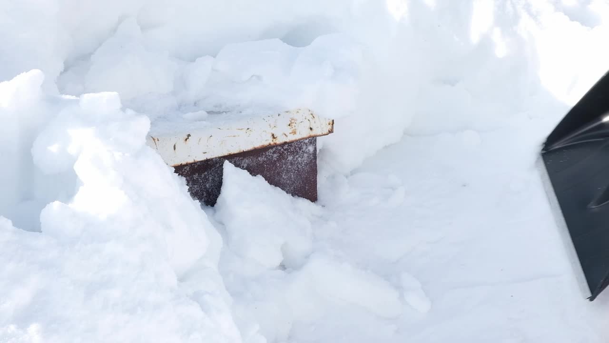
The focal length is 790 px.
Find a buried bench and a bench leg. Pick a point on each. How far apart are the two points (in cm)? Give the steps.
Buried bench: at (245, 151), depth ≈ 167.3 cm
Bench leg: at (261, 163), depth ≈ 173.0 cm
Offset in the image plane ≈ 4.0 cm
Depth offset = 173.0 - 167.3 = 5.7 cm
Straight-line distance = √(offset in the image plane² + depth offset²) = √(4.0² + 5.7²) = 7.0 cm
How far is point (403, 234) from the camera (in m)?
1.805
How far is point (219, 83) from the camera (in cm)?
169.9
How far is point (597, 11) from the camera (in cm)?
213.0
